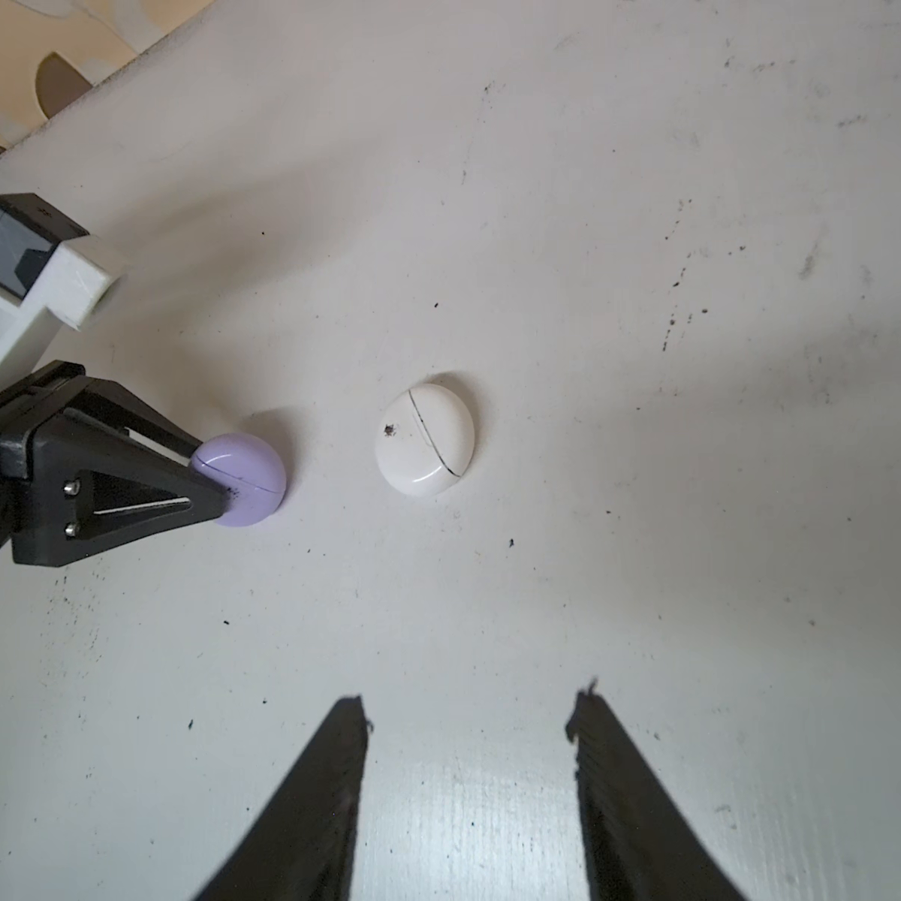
How far away is the lilac charging case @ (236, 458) from the hand's fingertips? Give it in centimetres. Round it. Write numbers in words.
twenty-one centimetres

